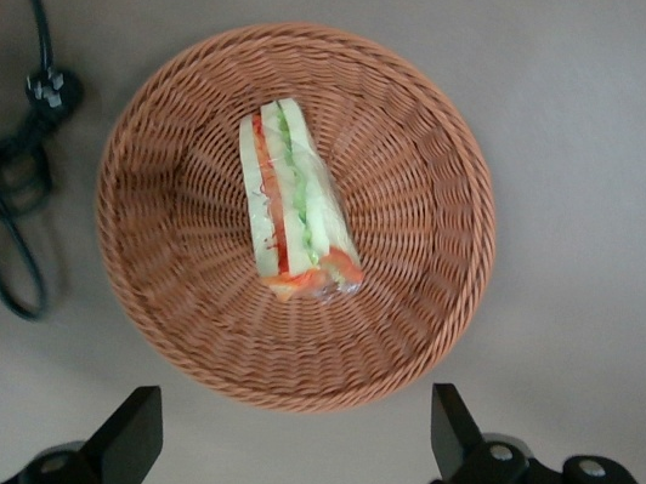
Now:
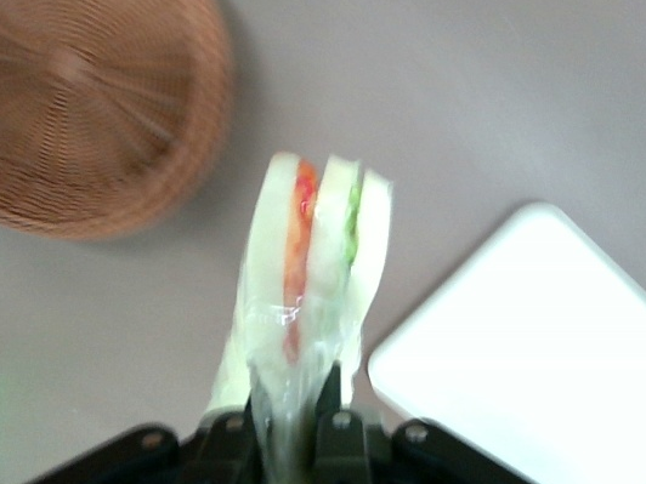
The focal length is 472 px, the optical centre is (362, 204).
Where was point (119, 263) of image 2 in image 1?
[373, 412]
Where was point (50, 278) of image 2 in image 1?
[302, 441]
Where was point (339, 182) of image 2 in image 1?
moved
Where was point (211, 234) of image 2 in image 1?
[472, 362]
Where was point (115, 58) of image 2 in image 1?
[352, 202]
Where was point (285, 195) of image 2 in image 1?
moved
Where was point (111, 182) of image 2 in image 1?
[363, 333]
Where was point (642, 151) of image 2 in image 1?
out of view
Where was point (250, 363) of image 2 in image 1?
moved
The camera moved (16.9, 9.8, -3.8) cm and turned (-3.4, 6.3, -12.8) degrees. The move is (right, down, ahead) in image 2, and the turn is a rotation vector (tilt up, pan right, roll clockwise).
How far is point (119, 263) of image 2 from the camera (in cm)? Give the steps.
Same point in image 1: (373, 412)
Lens distortion: small
Corrected for the turn = (373, 412) rotated by (3.4, -6.3, 12.8) degrees = (279, 373)
Disparity in x = 279 − 119 = 160 px
Pixels from centre = 279 − 362 = -83 px
Depth = (focal length × move right − pixels from centre × move ahead) ÷ disparity = (472 × 16.9 − (-83) × (-3.8)) ÷ 160 = (7976.8 − 315.4) ÷ 160 = 7661.4 ÷ 160 = 47.9 cm
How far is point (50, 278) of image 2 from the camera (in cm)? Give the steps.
Same point in image 1: (302, 441)
Lens distortion: small
Corrected for the turn = (302, 441) rotated by (3.4, -6.3, 12.8) degrees = (203, 388)
Disparity in x = 203 − 50 = 153 px
Pixels from centre = 203 − 362 = -159 px
Depth = (focal length × move right − pixels from centre × move ahead) ÷ disparity = (472 × 16.9 − (-159) × (-3.8)) ÷ 153 = (7976.8 − 604.2) ÷ 153 = 7372.6 ÷ 153 = 48.2 cm
